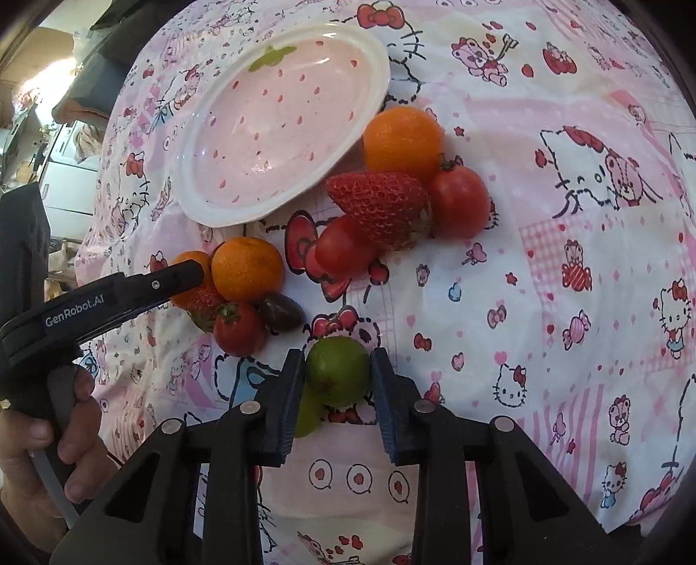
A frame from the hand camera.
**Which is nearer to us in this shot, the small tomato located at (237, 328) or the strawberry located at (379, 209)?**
Closer: the strawberry

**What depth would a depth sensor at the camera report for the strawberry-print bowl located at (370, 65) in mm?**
The camera is 132 millimeters from the strawberry-print bowl located at (370, 65).

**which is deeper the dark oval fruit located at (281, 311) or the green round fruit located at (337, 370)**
The dark oval fruit is deeper.

